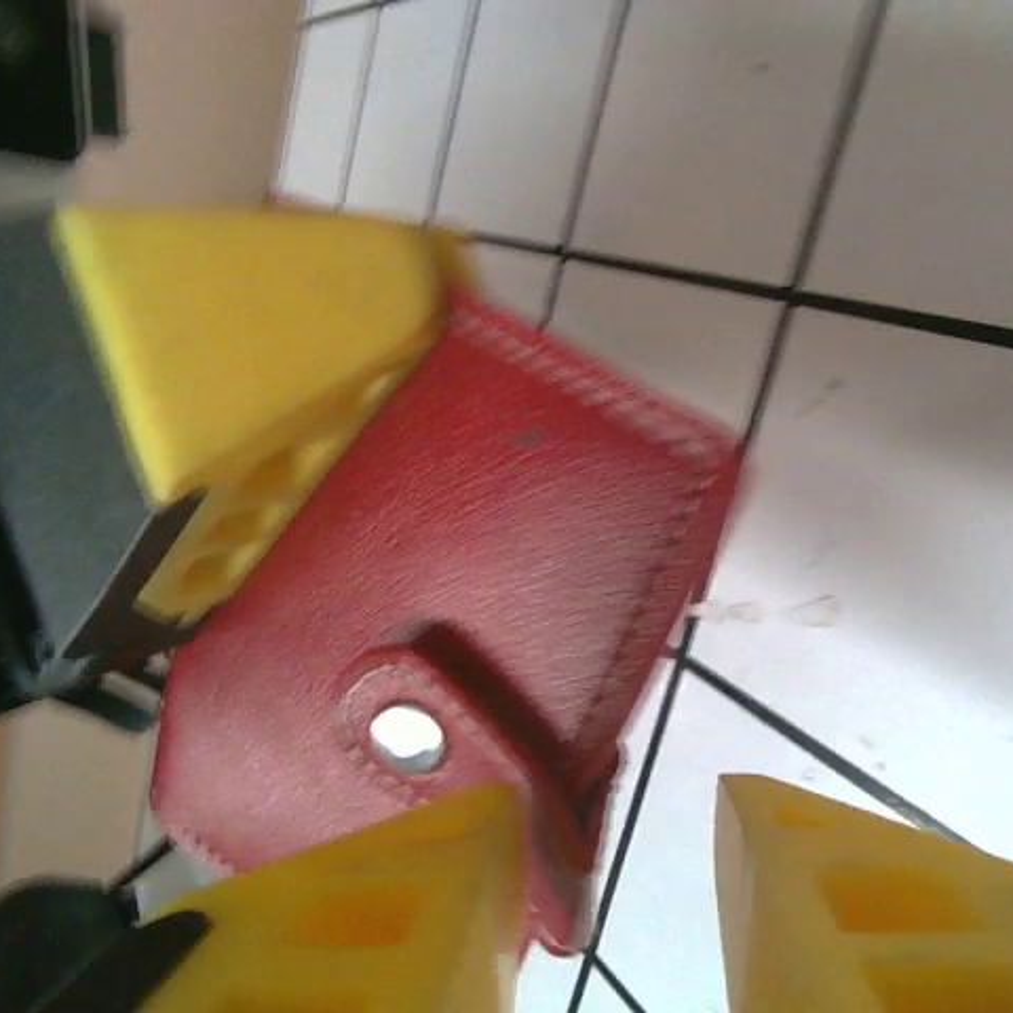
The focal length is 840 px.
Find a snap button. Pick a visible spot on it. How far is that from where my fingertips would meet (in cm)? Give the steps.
Where the fingertips would meet: pixel (617, 822), depth ~ 9.3 cm
Snap button: pixel (406, 735), depth ~ 10.5 cm
Forward = object depth - fingertip depth = 10.5 - 9.3 = 1.2 cm
Right of the fingertips ~ -2.6 cm
Down from the fingertips ~ -0.7 cm
Distance = sqrt(forward**2 + right**2 + down**2) = sqrt(1.2**2 + (-2.6)**2 + (-0.7)**2) = 2.9 cm
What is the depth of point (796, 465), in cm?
20.5
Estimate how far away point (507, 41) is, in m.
0.31
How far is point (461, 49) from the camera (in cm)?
34.0
